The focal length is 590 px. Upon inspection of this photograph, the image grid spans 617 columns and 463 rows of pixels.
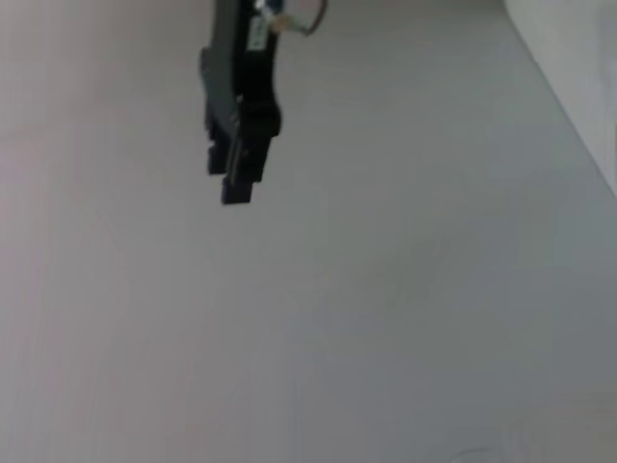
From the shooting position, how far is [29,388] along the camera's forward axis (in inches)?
21.16

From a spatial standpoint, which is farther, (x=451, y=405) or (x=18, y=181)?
(x=18, y=181)

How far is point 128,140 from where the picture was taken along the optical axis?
636 millimetres

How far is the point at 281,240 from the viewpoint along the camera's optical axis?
571mm

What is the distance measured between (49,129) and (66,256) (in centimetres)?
15.7

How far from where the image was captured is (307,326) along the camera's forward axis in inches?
20.99

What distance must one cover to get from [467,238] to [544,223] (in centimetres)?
7.2

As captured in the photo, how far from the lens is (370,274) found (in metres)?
0.547

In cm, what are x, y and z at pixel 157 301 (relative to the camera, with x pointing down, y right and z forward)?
(6.4, -13.7, 55.9)

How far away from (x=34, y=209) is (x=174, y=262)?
165 millimetres

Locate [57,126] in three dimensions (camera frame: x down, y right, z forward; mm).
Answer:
(-118, -269, 651)

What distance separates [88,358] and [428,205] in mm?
350

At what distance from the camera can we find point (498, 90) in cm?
61.8

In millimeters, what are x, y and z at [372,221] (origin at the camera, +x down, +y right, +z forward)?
(-12, 68, 568)

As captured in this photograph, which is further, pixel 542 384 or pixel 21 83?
pixel 21 83

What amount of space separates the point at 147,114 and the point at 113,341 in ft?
0.827

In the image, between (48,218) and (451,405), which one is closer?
(451,405)

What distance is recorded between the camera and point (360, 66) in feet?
2.123

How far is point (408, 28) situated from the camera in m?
0.662

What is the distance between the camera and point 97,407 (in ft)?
1.723

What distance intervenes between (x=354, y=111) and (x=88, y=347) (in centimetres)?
35.4
